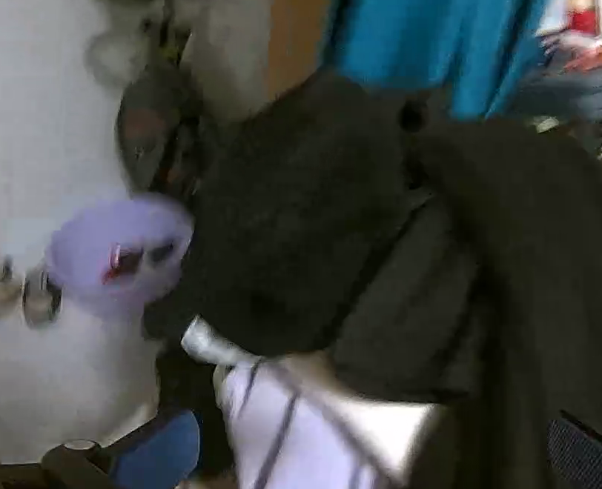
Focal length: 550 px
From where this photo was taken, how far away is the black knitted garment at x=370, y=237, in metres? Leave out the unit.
0.340

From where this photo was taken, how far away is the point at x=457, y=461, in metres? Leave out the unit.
0.269

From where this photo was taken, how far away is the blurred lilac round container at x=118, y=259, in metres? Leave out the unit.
1.706

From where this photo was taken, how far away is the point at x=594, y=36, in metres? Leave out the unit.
0.808

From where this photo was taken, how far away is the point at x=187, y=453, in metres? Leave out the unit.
0.125

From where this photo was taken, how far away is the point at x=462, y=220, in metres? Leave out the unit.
0.313

